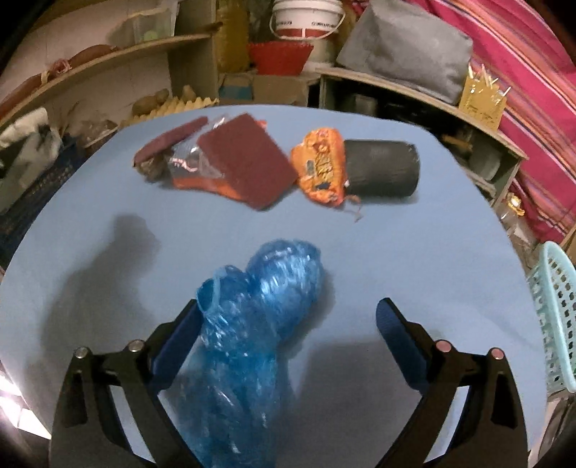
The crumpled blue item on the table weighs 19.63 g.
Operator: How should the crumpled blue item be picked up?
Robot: Pinch a raised fold gently
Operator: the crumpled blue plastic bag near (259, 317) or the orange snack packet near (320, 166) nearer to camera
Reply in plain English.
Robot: From the camera's viewpoint, the closer of the crumpled blue plastic bag near (259, 317) and the orange snack packet near (320, 166) is the crumpled blue plastic bag.
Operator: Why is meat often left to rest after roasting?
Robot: Resting helps the meat keep its juices when it is cut.
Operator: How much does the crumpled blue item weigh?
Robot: It weighs 19.63 g.
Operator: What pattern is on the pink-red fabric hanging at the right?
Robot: It has stripes running across it.
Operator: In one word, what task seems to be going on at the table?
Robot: Tidying
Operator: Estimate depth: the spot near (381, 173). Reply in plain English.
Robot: As far as I can tell, the spot near (381, 173) is 183mm from the camera.
